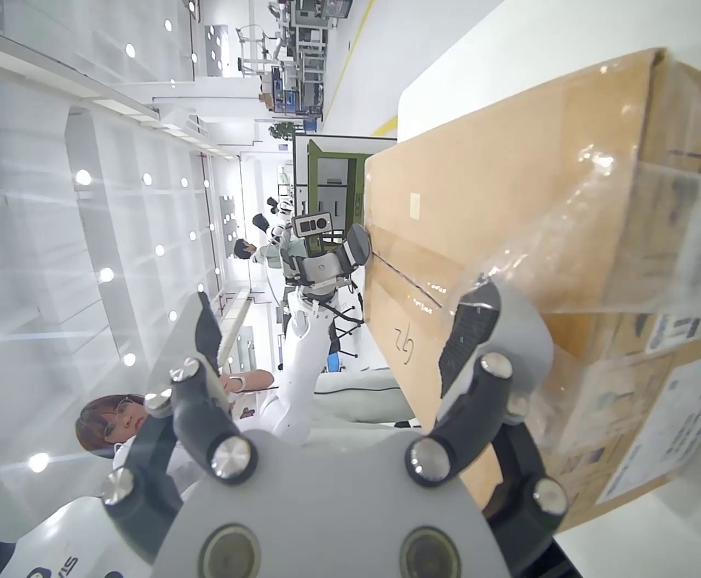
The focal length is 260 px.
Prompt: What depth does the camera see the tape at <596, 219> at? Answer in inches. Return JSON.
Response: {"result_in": 3.2}

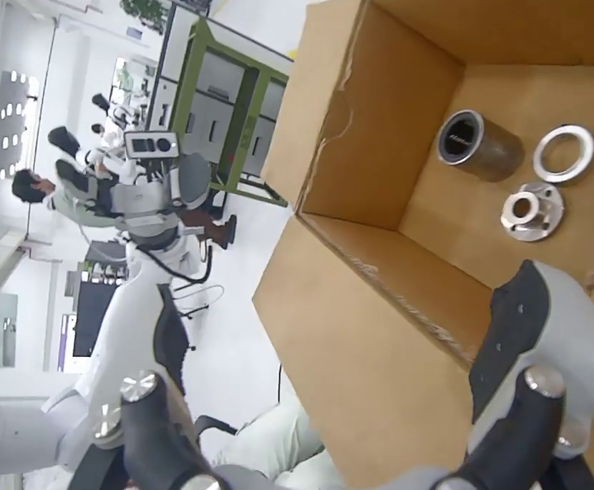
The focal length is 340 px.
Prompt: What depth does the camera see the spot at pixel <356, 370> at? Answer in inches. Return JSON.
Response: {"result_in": 9.7}

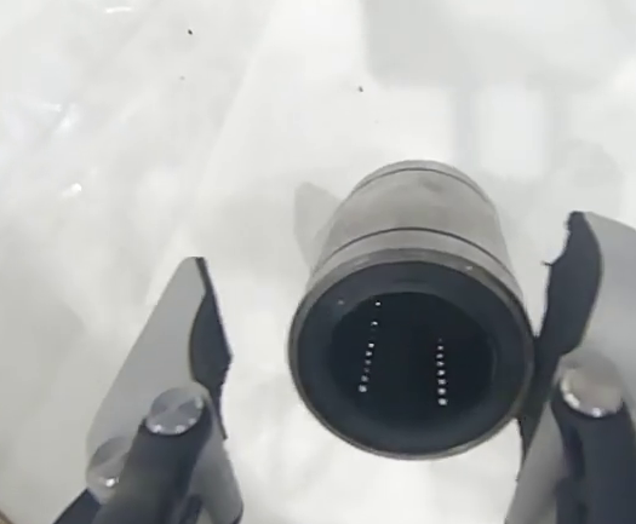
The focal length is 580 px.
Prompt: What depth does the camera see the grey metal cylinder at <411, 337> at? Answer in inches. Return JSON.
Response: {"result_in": 4.6}

